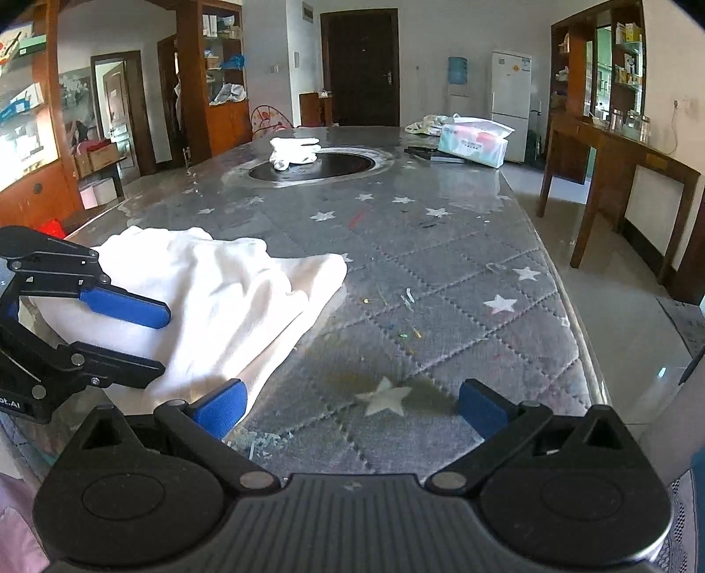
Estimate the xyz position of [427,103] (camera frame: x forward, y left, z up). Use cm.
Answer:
(365.3, -99.0, 266.5)

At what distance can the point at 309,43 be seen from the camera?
321.2 cm

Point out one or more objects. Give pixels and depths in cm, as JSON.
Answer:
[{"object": "wooden sideboard", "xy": [617, 172], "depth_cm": 153.4}, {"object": "white glove", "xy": [293, 152], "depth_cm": 59.2}, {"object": "dark round inset", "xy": [326, 165], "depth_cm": 55.1}, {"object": "tissue pack", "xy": [474, 139], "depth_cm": 50.7}]

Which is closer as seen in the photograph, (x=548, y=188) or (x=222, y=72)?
(x=548, y=188)

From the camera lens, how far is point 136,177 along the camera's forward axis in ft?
12.235

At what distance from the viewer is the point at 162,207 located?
43.0 centimetres

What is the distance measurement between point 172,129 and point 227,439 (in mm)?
4760

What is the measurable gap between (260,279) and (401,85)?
4.548m

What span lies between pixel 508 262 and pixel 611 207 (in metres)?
2.677

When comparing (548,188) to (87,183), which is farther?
(87,183)

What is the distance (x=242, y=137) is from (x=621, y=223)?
3972mm

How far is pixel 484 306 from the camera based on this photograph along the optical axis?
0.696ft

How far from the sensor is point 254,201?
1.314 feet

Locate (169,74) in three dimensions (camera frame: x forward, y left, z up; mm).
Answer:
(3122, 2508, 3160)

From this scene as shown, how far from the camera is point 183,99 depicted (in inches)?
104.02

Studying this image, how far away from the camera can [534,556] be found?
32 millimetres

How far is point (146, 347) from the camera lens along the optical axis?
0.547ft

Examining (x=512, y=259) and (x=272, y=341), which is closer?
(x=272, y=341)
